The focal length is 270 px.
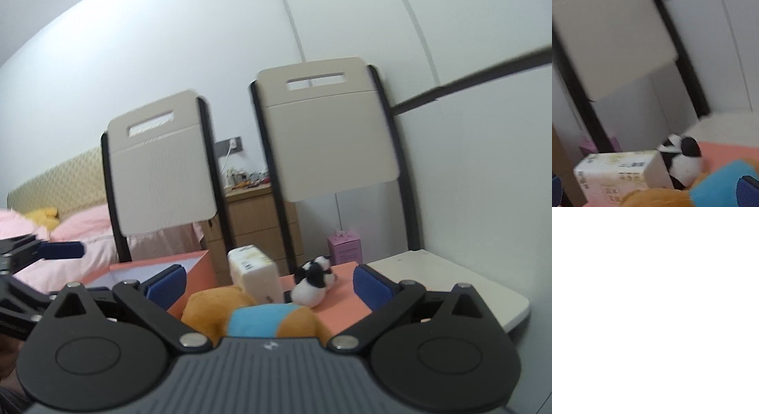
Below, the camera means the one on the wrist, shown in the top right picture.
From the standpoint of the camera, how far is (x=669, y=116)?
946 millimetres

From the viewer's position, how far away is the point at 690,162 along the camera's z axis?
411 mm

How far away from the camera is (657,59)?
26.98 inches

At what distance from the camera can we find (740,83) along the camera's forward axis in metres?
0.682

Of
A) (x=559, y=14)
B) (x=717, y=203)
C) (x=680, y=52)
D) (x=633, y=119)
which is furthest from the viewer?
(x=633, y=119)

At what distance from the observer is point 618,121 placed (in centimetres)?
120.9

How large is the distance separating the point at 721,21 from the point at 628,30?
9.10 inches

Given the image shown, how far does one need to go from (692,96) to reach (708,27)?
203mm

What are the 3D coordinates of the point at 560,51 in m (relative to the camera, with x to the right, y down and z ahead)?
(-0.192, -0.106, 0.521)

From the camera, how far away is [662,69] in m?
0.866

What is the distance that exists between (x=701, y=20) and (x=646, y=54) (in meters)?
0.173

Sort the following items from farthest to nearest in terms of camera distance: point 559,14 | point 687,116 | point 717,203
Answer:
point 687,116
point 559,14
point 717,203

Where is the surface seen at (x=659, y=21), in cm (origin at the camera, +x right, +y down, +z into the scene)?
(1.1, -21.9, 70.7)

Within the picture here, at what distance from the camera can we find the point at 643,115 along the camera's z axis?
3.466 feet

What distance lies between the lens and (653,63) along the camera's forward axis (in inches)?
26.64

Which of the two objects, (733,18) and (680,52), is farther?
(680,52)

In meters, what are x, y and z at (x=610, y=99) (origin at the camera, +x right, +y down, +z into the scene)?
(-0.195, -0.016, 1.182)

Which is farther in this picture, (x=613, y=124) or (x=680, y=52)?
(x=613, y=124)

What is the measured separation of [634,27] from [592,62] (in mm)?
153

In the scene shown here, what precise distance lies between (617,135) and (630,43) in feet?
2.375

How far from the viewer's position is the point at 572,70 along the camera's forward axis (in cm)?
53.4

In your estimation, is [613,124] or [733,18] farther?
[613,124]

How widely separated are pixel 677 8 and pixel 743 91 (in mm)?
286
